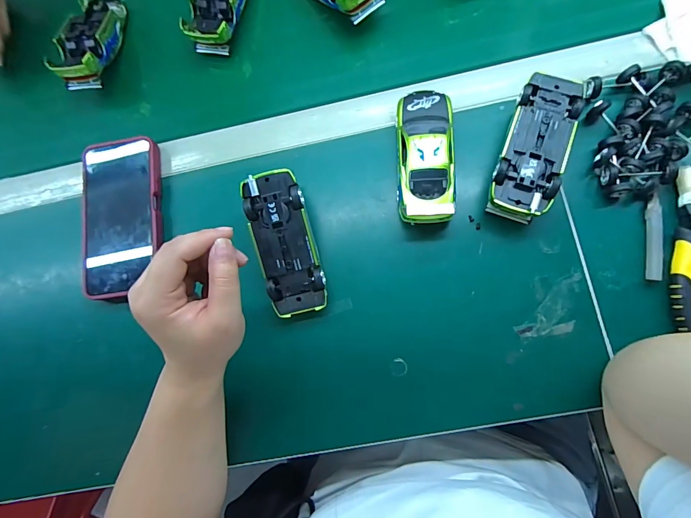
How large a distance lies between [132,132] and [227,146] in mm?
179

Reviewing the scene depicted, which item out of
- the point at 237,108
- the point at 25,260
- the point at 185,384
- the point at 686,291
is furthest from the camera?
the point at 237,108

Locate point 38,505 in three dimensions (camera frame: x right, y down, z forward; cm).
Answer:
(-53.1, 42.7, 62.9)

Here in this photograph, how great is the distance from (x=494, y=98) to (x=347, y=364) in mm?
295

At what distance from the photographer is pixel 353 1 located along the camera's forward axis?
14.41 inches

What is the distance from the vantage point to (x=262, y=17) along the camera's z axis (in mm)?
448

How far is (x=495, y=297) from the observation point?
33.5 cm

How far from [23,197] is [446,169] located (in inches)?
18.00

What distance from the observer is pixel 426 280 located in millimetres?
347

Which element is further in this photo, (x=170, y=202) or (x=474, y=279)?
(x=170, y=202)

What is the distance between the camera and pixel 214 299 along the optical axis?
0.803 feet

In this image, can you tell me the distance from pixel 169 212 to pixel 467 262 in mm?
314

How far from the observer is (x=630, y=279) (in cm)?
32.2

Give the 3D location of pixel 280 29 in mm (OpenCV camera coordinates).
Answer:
(-80, -281, 455)

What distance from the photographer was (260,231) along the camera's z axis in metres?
0.33

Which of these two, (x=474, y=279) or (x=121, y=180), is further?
(x=121, y=180)

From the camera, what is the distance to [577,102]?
0.32m

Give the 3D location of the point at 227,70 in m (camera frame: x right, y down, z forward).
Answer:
(-0.145, -0.230, 0.452)

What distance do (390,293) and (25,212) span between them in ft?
1.29

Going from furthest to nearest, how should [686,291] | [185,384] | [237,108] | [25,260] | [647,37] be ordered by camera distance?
[237,108]
[25,260]
[647,37]
[686,291]
[185,384]

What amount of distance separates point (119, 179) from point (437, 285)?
1.120ft

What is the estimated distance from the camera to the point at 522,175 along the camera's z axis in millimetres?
314
